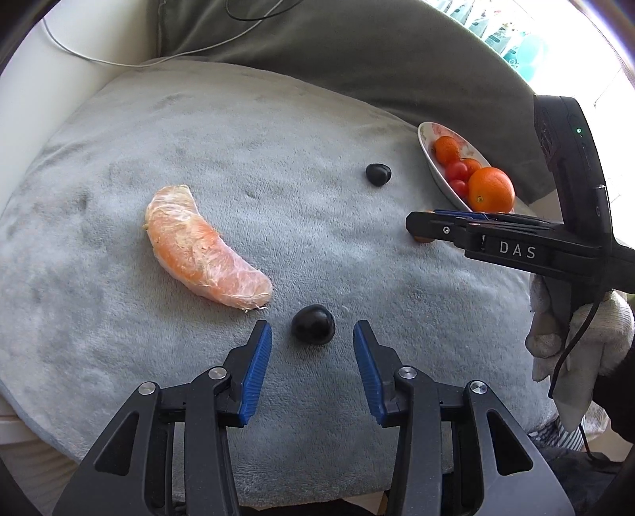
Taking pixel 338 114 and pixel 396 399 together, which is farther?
pixel 338 114

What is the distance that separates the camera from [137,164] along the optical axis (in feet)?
0.492

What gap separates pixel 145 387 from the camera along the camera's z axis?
6.1 cm

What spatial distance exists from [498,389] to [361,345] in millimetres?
186

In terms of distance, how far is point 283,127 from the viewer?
0.212 meters

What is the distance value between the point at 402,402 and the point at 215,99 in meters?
0.294

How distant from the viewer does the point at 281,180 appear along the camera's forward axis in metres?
0.183

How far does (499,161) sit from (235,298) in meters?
0.484

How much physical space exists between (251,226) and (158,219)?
0.203 feet

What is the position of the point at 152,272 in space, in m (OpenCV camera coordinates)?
(-0.097, 0.005, 0.125)

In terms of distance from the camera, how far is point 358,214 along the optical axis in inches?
7.51

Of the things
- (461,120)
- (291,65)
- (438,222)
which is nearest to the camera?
(438,222)

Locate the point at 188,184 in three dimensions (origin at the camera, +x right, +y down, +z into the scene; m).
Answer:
(-0.093, -0.059, 0.159)

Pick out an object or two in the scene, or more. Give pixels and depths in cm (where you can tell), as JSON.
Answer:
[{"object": "white glove", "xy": [591, 356]}, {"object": "peeled orange segment", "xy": [201, 250], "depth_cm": 12.0}, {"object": "plate", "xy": [435, 167]}, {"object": "grey blanket", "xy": [238, 159], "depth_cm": 18.1}, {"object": "dark grape", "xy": [312, 330], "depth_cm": 12.3}]

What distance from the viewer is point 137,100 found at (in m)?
0.177

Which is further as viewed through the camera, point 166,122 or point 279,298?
point 166,122

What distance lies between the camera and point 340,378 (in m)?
0.131

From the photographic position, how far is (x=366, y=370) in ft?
0.279
